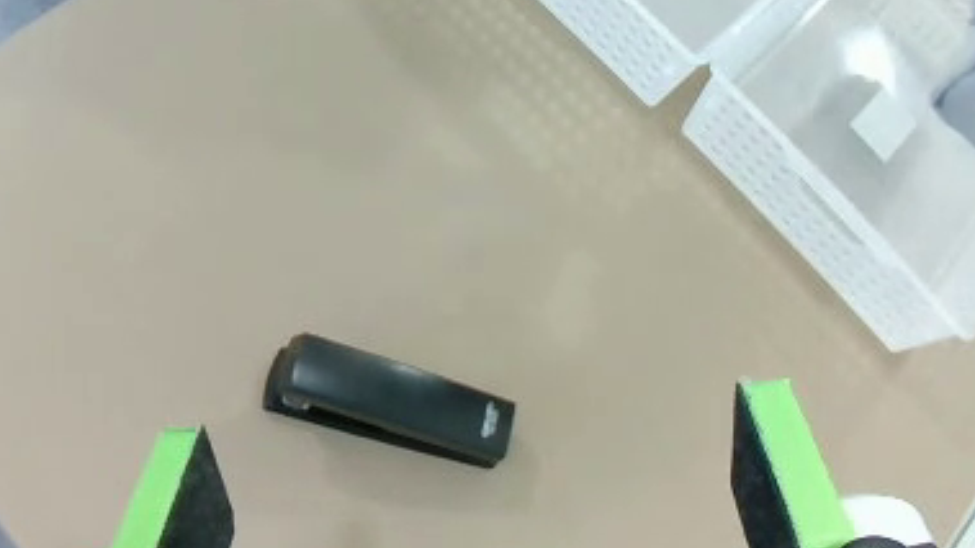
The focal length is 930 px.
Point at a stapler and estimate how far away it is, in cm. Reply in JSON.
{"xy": [389, 402], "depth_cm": 41.3}
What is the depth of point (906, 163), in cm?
57.0
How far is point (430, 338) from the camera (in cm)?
47.9
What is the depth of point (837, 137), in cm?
56.8
